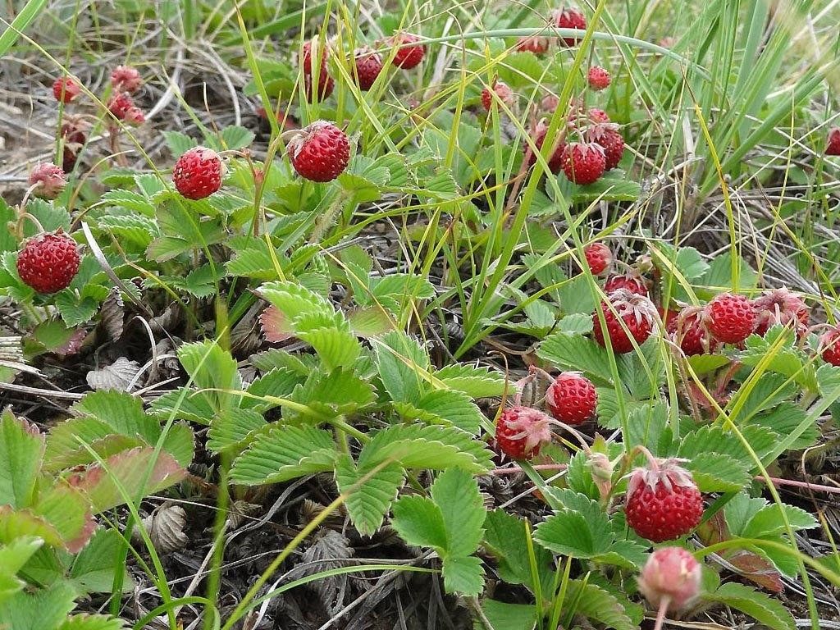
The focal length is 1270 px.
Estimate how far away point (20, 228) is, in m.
0.296
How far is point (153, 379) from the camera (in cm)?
29.7
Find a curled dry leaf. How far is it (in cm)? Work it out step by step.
Location: (113, 375)
Opposite edges: (88, 384), (139, 366)
Apparent size = sqrt((139 - 88)^2 + (384 - 366)^2) = 54 px
Physical size: about 1.3 cm
Depth = focal length * physical size / apparent size = 1270 * 1.3 / 54 = 30.6 cm
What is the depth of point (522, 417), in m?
0.253
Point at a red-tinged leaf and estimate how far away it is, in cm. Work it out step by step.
Location: (127, 477)
Opposite edges: (73, 486), (180, 465)
Apparent size = sqrt((180 - 73)^2 + (486 - 465)^2) = 109 px
Physical size: about 2.0 cm
Depth = focal length * physical size / apparent size = 1270 * 2.0 / 109 = 23.3 cm
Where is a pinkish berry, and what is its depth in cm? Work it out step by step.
Location: (670, 578)
Opposite edges: (652, 605), (688, 552)
Apparent size = sqrt((688 - 652)^2 + (605 - 552)^2) = 64 px
Physical size: about 1.0 cm
Depth = focal length * physical size / apparent size = 1270 * 1.0 / 64 = 19.8 cm
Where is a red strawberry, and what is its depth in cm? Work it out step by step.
Location: (663, 500)
Opposite edges: (660, 459), (664, 539)
Apparent size = sqrt((664 - 660)^2 + (539 - 459)^2) = 80 px
Physical size: about 1.4 cm
Depth = focal length * physical size / apparent size = 1270 * 1.4 / 80 = 22.2 cm
